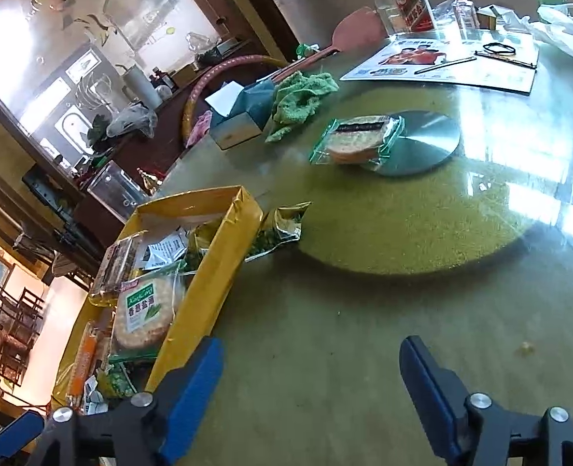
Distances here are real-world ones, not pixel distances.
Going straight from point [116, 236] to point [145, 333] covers 123.0 cm.
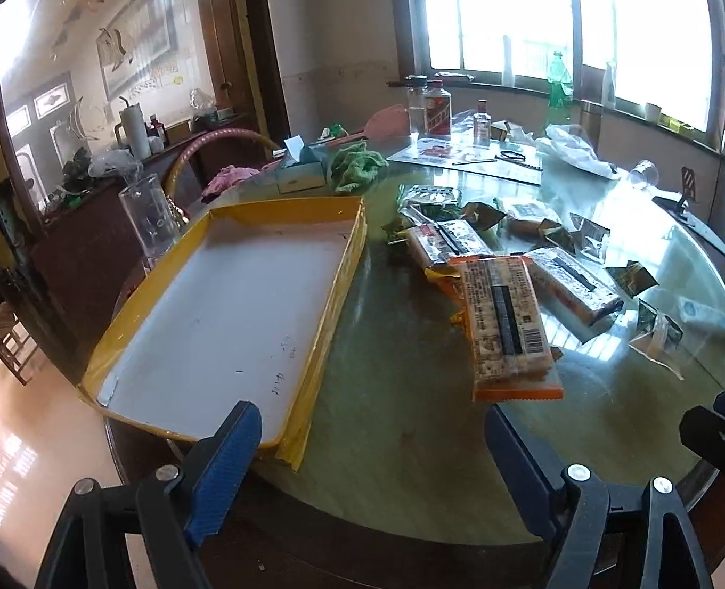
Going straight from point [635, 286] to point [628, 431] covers 16.0 cm.
